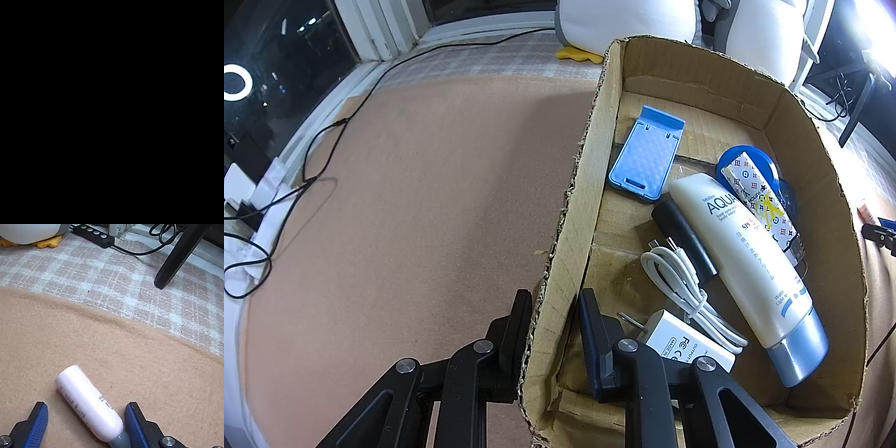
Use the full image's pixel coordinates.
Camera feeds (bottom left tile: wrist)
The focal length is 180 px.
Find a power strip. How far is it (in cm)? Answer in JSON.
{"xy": [93, 235], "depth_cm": 20.4}
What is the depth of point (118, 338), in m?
0.15
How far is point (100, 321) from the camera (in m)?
0.15
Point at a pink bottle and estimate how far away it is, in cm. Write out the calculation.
Position in the image: (89, 405)
Edges: (84, 424), (109, 403)
Size in pixels = √((109 - 84)² + (424 - 403)²) = 33 px
Physical size ≈ 2.0 cm
Depth = focal length · physical size / size in pixels = 180 · 2.0 / 33 = 10.9 cm
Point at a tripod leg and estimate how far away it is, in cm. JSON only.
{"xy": [186, 242], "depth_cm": 12.5}
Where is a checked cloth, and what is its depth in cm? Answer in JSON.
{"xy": [114, 280], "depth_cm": 17.7}
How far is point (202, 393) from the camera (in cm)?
12.6
